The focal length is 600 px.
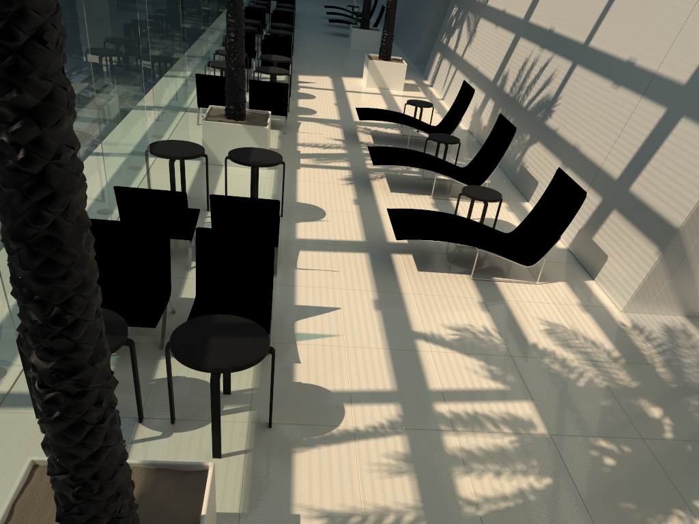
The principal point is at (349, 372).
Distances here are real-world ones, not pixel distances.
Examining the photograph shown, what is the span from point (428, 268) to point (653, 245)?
8.18ft

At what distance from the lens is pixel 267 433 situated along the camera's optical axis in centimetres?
455

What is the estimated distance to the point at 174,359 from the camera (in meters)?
5.17

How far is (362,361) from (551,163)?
572cm

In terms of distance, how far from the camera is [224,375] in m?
4.75

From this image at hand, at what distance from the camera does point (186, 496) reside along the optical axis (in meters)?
3.21

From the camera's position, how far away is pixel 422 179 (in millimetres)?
9927

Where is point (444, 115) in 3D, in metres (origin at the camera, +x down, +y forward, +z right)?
(-6.02, 13.94, 2.21)

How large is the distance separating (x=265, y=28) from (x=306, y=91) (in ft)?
33.0

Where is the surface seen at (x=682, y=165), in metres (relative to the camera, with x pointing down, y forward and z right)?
(-2.24, 6.44, 3.60)

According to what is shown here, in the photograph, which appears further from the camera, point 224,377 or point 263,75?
point 263,75

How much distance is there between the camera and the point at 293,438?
4542 millimetres

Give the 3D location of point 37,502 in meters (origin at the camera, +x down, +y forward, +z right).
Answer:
(0.67, 3.05, -1.60)

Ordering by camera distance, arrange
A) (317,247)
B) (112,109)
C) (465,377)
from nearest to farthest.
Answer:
1. (465,377)
2. (112,109)
3. (317,247)

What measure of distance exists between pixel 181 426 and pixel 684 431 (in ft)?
13.9

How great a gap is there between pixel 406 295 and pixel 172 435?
3.20 meters

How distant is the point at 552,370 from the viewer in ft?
18.8

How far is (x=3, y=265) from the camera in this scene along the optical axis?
4318 mm

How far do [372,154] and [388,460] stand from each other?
20.6ft

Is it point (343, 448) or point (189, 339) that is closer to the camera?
point (189, 339)

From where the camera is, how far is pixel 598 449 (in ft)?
15.9

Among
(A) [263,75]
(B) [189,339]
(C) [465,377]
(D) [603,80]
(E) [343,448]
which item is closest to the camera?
(B) [189,339]

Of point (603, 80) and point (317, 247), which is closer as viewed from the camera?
point (317, 247)
